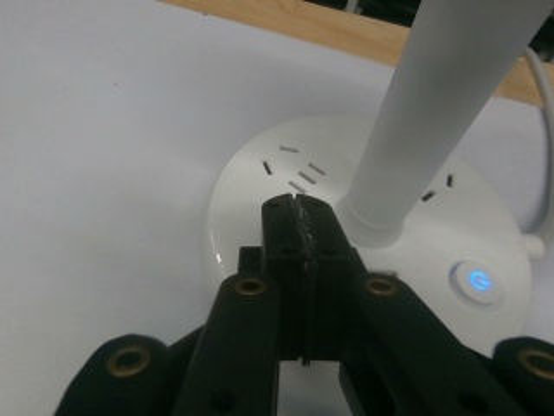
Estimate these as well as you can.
For a two-finger grasp, how wide is the round button?
1.7 centimeters
I'd like the distance from the camera to the round button.
12.1 centimeters
